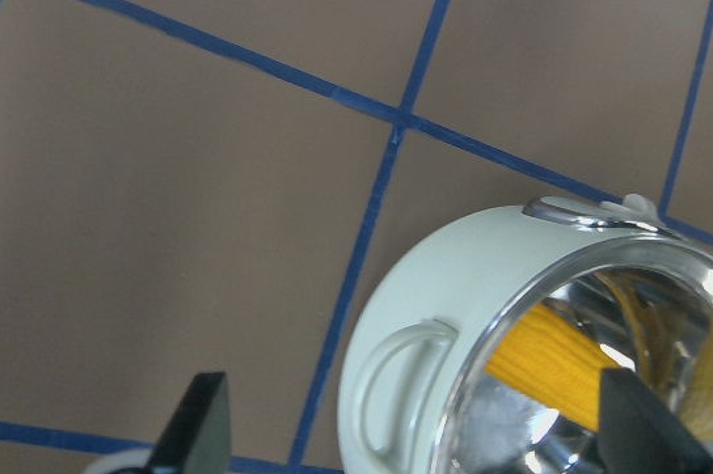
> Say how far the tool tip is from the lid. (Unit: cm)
28.6
